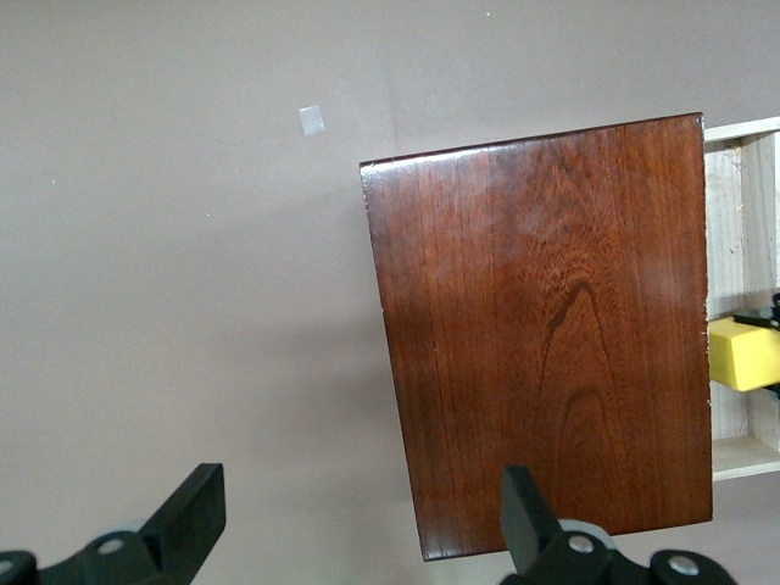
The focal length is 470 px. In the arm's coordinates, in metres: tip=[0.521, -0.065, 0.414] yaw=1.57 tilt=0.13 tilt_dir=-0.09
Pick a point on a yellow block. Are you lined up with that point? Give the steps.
Yellow block: pixel (744, 350)
Where the gripper would land: (383, 319)
Gap right in the image ≈ 0.318 m
Gap up in the image ≈ -0.042 m
Image right, in the arm's axes = (cos(yaw), sin(yaw)) = (cos(1.57), sin(1.57)) = (0.001, 1.000)
Image up, in the arm's axes = (-sin(yaw), cos(yaw)) = (-1.000, 0.001)
Move = gap right * image right + gap up * image up = 0.318 * (0.001, 1.000) + (-0.042) * (-1.000, 0.001) = (0.042, 0.318) m
Target = tip + move = (0.521, -0.065) + (0.042, 0.318) = (0.563, 0.253) m
Distance to move = sqrt(0.042^2 + 0.318^2) = 0.321 m
Lined up (within 0.02 m)? 0.321 >= 0.02, so no
